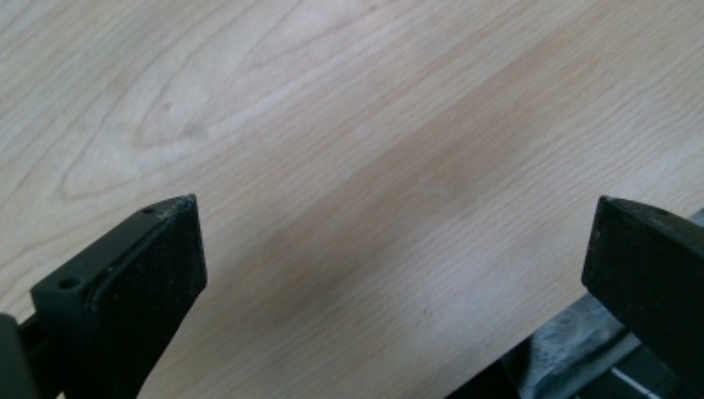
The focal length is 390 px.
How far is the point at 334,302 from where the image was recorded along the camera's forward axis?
12.6cm

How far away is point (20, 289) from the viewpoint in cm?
12.0

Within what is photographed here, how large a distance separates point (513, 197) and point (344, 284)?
62 millimetres

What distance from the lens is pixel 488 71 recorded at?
12.2 centimetres

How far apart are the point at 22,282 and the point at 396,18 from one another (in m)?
0.14

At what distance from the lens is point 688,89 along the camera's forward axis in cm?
12.6

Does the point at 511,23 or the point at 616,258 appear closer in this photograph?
the point at 616,258

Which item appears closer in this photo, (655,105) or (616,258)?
(616,258)

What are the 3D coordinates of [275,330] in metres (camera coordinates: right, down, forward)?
(-0.025, 0.043, 0.126)

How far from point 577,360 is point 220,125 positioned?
0.469 ft

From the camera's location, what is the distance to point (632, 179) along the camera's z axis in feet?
0.42

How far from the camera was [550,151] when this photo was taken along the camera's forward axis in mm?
126

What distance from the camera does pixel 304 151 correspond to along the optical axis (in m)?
0.12

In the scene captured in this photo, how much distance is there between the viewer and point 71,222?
0.12 metres

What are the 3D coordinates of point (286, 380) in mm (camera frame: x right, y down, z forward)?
(-22, 61, 129)

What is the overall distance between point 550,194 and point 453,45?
0.06 metres

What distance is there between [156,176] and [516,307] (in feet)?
0.41

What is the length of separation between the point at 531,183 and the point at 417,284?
5.0 cm

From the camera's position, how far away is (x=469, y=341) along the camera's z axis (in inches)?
5.14

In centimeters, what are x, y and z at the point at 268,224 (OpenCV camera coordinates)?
(-2.6, 0.8, 12.3)

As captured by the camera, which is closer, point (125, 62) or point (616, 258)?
point (616, 258)
